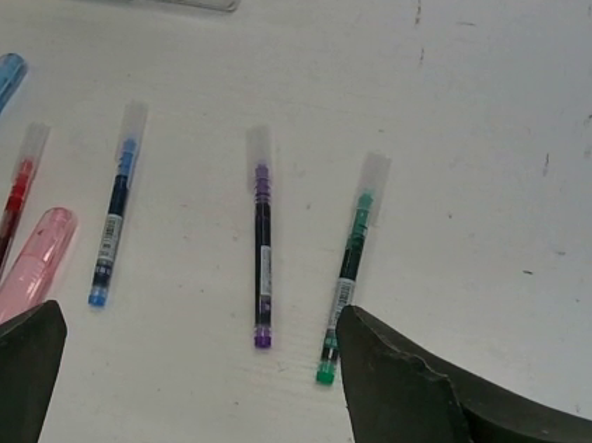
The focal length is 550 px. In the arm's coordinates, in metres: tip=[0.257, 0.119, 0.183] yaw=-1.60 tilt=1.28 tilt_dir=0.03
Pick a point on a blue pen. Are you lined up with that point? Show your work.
Blue pen: pixel (135, 112)
Where the gripper would land if lowered straight down: (262, 400)
Error right in the image ≈ -0.084 m
Error up in the image ≈ 0.193 m
Image right, in the arm's axes = (cos(yaw), sin(yaw)) = (cos(-1.60), sin(-1.60)) = (-0.029, -1.000)
Image up, in the arm's axes = (-sin(yaw), cos(yaw)) = (1.000, -0.029)
Move = error right × image right + error up × image up = -0.084 × (-0.029, -1.000) + 0.193 × (1.000, -0.029) = (0.195, 0.078) m
New position = tip + move = (0.257, 0.119) + (0.195, 0.078) = (0.452, 0.197) m
Length of the move = √(0.195² + 0.078²) = 0.210 m
Lined up (within 0.02 m)? 0.210 ≥ 0.02, so no
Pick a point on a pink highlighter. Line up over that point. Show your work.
Pink highlighter: pixel (27, 283)
Where the gripper would land if lowered straight down: (262, 400)
Error right in the image ≈ -0.142 m
Error up in the image ≈ 0.069 m
Image right, in the arm's axes = (cos(yaw), sin(yaw)) = (cos(-1.60), sin(-1.60)) = (-0.029, -1.000)
Image up, in the arm's axes = (-sin(yaw), cos(yaw)) = (1.000, -0.029)
Move = error right × image right + error up × image up = -0.142 × (-0.029, -1.000) + 0.069 × (1.000, -0.029) = (0.073, 0.140) m
New position = tip + move = (0.257, 0.119) + (0.073, 0.140) = (0.330, 0.259) m
Length of the move = √(0.073² + 0.140²) = 0.158 m
Lined up before moving (within 0.02 m)? 0.158 ≥ 0.02, so no
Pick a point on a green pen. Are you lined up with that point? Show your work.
Green pen: pixel (376, 168)
Where the gripper would land if lowered straight down: (262, 400)
Error right in the image ≈ 0.073 m
Error up in the image ≈ 0.136 m
Image right, in the arm's axes = (cos(yaw), sin(yaw)) = (cos(-1.60), sin(-1.60)) = (-0.029, -1.000)
Image up, in the arm's axes = (-sin(yaw), cos(yaw)) = (1.000, -0.029)
Move = error right × image right + error up × image up = 0.073 × (-0.029, -1.000) + 0.136 × (1.000, -0.029) = (0.134, -0.077) m
New position = tip + move = (0.257, 0.119) + (0.134, -0.077) = (0.391, 0.042) m
Length of the move = √(0.134² + (-0.077)²) = 0.155 m
Lined up (within 0.02 m)? 0.155 ≥ 0.02, so no
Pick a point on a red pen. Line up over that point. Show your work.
Red pen: pixel (35, 136)
Where the gripper would land if lowered straight down: (262, 400)
Error right in the image ≈ -0.155 m
Error up in the image ≈ 0.181 m
Image right, in the arm's axes = (cos(yaw), sin(yaw)) = (cos(-1.60), sin(-1.60)) = (-0.029, -1.000)
Image up, in the arm's axes = (-sin(yaw), cos(yaw)) = (1.000, -0.029)
Move = error right × image right + error up × image up = -0.155 × (-0.029, -1.000) + 0.181 × (1.000, -0.029) = (0.185, 0.150) m
New position = tip + move = (0.257, 0.119) + (0.185, 0.150) = (0.442, 0.269) m
Length of the move = √(0.185² + 0.150²) = 0.238 m
Lined up before moving (within 0.02 m)? 0.238 ≥ 0.02, so no
